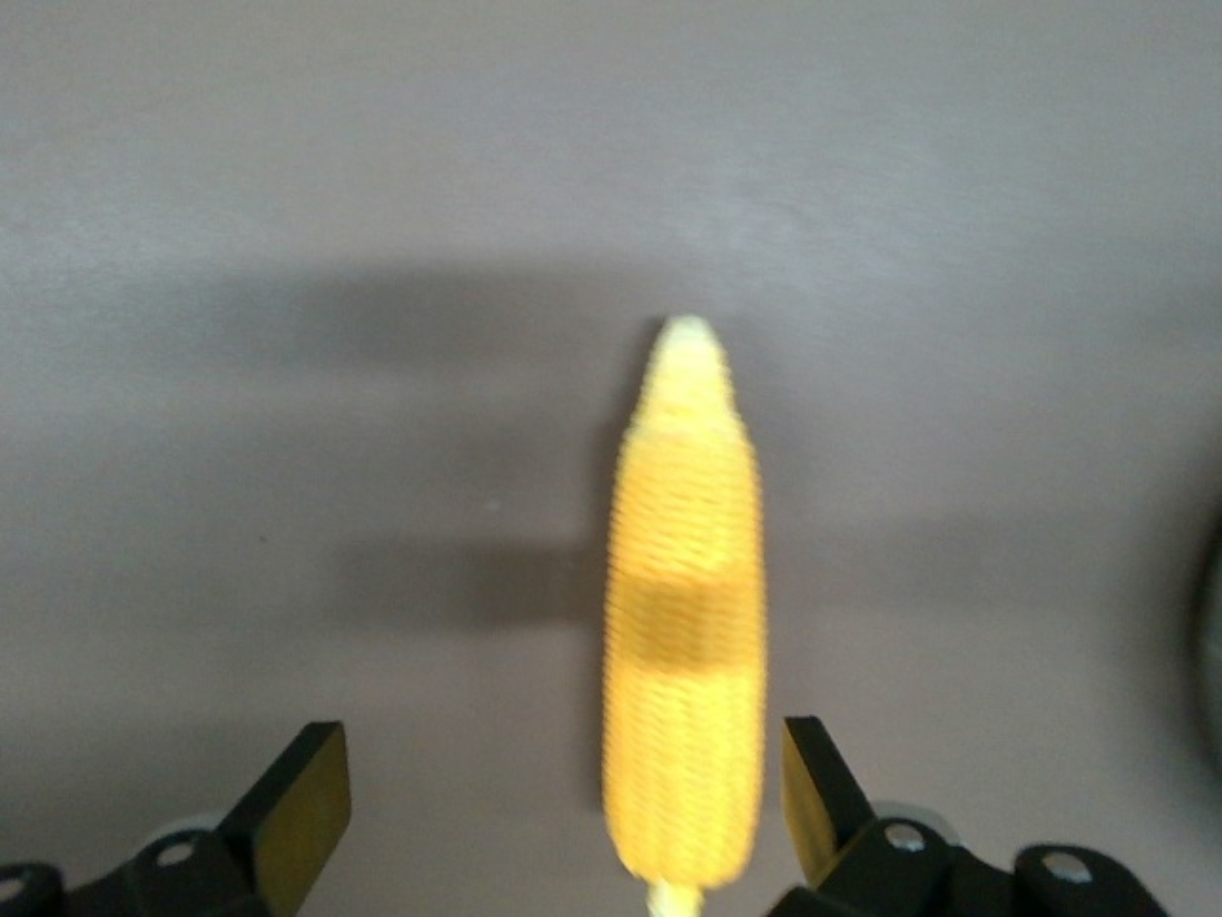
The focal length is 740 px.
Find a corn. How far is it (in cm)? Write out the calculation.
Position in the image: (684, 583)
Edge pixels: (606, 617), (762, 617)
Span in pixels = 762 - 606 = 156 px
Actual span ~ 4.5 cm
Depth = focal length * actual span / span in pixels = 740 * 4.5 / 156 = 21.3 cm
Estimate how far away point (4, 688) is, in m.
0.266
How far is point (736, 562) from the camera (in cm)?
20.6
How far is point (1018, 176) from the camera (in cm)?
22.0
